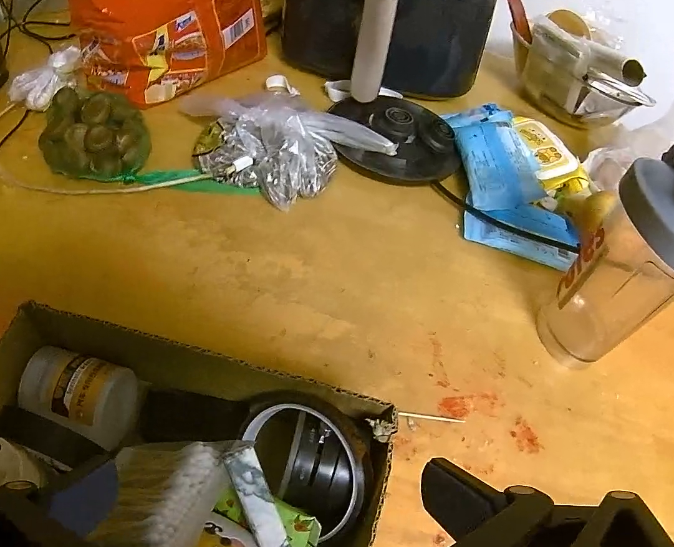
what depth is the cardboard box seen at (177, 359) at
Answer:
248 millimeters
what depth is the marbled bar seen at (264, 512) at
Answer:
200 millimeters
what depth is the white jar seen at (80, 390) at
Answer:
225 millimeters
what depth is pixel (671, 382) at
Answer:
372 millimeters
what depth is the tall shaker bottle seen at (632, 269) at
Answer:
266 millimeters
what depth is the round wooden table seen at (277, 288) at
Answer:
357 millimeters
